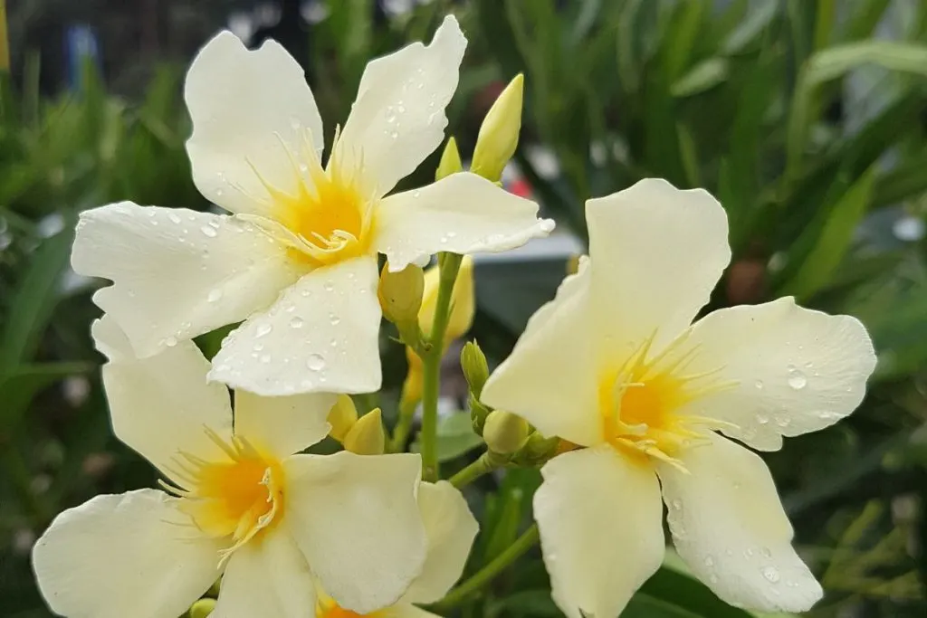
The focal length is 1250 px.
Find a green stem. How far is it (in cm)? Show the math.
Position in the image: (435, 362)
Opposite edges: (425, 479), (447, 253)
Apparent size = √((447 − 425)² + (479 − 253)²) = 227 px
Real size ≈ 2.7 cm
Distance from the camera = focal length × real size / apparent size = 1250 × 2.7 / 227 = 14.9 cm
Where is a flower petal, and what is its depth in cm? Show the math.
Position in the image: (177, 270)
Opposite edges: (71, 260), (294, 280)
Apparent size = √((294 − 71)² + (280 − 260)²) = 224 px
Real size ≈ 2.4 cm
Distance from the camera = focal length × real size / apparent size = 1250 × 2.4 / 224 = 13.4 cm
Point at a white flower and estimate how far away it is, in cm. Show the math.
Position in the image: (298, 217)
Opposite edges: (116, 320), (446, 124)
Apparent size = √((446 − 116)² + (320 − 124)²) = 384 px
Real size ≈ 4.2 cm
Distance from the camera = focal length × real size / apparent size = 1250 × 4.2 / 384 = 13.7 cm
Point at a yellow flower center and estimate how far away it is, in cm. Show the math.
Position in the image: (655, 402)
Opposite edges: (617, 450), (697, 350)
Apparent size = √((697 − 617)² + (450 − 350)²) = 128 px
Real size ≈ 1.4 cm
Distance from the camera = focal length × real size / apparent size = 1250 × 1.4 / 128 = 13.7 cm
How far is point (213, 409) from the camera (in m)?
0.14
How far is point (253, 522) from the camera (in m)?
0.14
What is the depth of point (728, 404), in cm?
14.0
